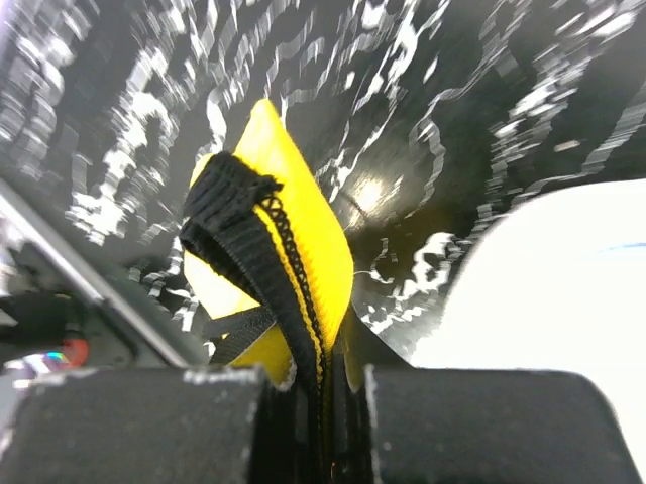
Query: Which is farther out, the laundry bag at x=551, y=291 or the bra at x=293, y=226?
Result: My answer is the laundry bag.
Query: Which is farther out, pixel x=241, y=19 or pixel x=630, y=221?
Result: My answer is pixel x=241, y=19.
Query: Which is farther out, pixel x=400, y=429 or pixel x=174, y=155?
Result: My answer is pixel x=174, y=155.
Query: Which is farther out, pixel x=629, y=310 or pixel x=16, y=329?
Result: My answer is pixel x=16, y=329.
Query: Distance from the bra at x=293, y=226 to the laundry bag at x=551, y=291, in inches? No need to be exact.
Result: Straight line: 7 inches.
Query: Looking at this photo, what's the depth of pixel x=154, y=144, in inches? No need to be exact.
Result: Its depth is about 15 inches.
